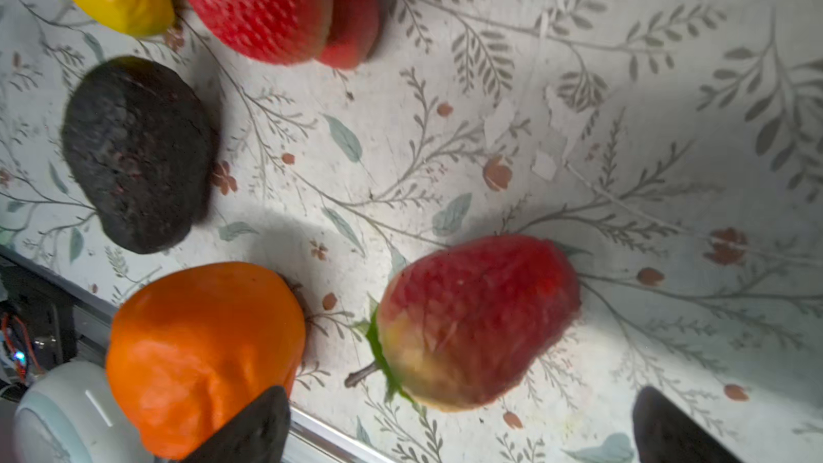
1. Along the horizontal axis, is the dark avocado right of the end effector? Return a boolean.
false
2. Is it true that advancing the gripper 90 millimeters would make its fingertips undershoot the larger orange fruit @ (x=208, y=333)? Return a boolean.
false
3. From what you can see on screen, is the larger orange fruit @ (x=208, y=333) up or down from the dark avocado?
down
4. Say left or right: where is the larger orange fruit @ (x=208, y=333) relative to the gripper in the picture?
left
